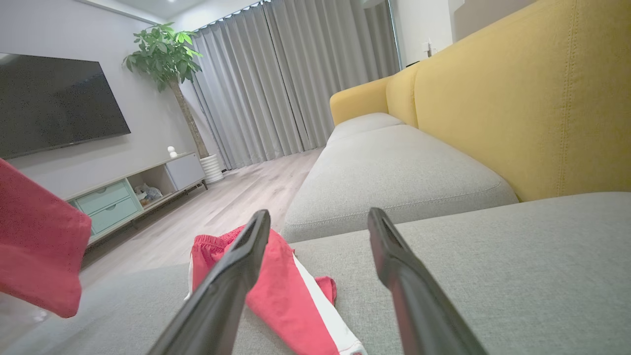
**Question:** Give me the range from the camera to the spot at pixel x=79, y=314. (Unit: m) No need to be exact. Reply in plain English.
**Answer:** It's about 0.41 m away.

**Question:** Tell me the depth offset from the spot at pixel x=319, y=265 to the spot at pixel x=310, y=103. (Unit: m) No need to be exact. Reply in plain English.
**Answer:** Roughly 3.17 m farther from the camera.

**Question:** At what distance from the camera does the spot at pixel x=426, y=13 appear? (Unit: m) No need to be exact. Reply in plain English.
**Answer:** Approximately 1.77 m.

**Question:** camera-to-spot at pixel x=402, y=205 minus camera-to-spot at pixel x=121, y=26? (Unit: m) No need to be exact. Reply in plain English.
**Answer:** About -2.09 m.

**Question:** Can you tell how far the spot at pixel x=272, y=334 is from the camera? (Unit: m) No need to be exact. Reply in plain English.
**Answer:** Around 0.25 m.

